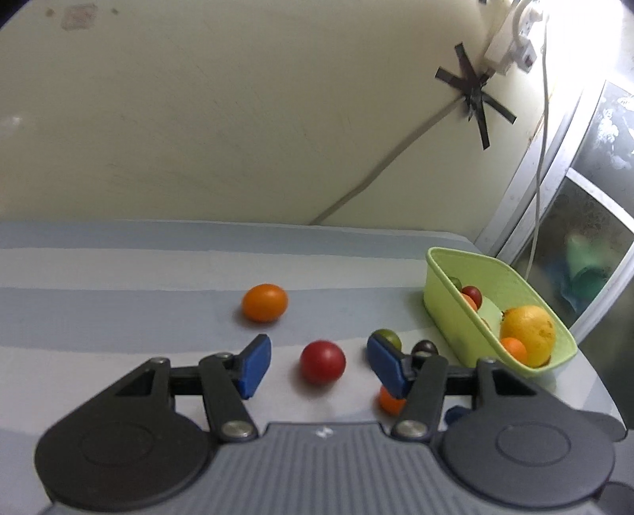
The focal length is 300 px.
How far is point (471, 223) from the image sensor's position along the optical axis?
55.2 centimetres

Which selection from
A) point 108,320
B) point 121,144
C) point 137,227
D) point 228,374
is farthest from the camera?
point 137,227

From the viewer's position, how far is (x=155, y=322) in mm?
176

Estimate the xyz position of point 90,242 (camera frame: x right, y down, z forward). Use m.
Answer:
(-0.216, -0.027, 0.208)

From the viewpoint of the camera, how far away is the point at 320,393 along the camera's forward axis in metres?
0.18

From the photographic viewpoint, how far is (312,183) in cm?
34.2

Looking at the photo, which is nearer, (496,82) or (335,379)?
(335,379)

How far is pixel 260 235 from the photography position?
0.31m

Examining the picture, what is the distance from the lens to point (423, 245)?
0.44m

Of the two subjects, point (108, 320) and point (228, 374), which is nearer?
point (228, 374)

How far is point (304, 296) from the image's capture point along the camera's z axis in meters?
0.25

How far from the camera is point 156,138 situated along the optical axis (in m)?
0.23

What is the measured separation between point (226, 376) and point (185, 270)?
170mm

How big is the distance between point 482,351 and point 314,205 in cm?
25.6

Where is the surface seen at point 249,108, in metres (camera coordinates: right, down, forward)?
(-0.073, -0.158, 0.249)

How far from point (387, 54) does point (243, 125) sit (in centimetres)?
17.9

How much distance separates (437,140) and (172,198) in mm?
352

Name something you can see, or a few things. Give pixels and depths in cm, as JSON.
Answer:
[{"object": "red tomato", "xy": [321, 361], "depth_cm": 16.9}, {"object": "striped worktop", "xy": [119, 300], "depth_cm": 17.7}]
